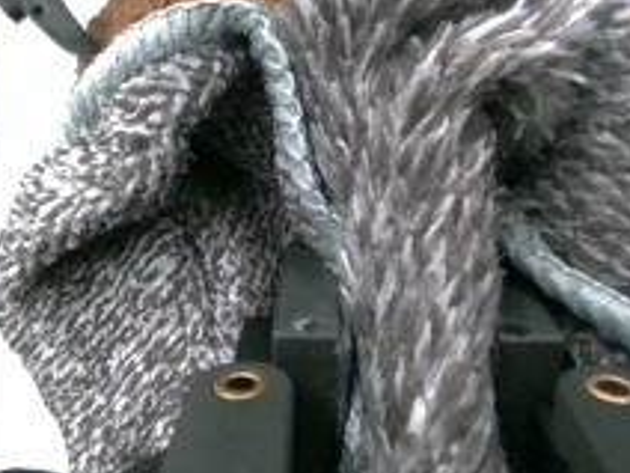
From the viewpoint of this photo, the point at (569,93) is 8.9cm away.
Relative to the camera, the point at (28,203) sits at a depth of 10.7cm.
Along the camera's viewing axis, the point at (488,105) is 8.9cm out.
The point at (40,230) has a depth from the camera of 10.3cm.
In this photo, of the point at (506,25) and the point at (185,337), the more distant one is the point at (185,337).
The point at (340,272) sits 8.6cm from the camera.
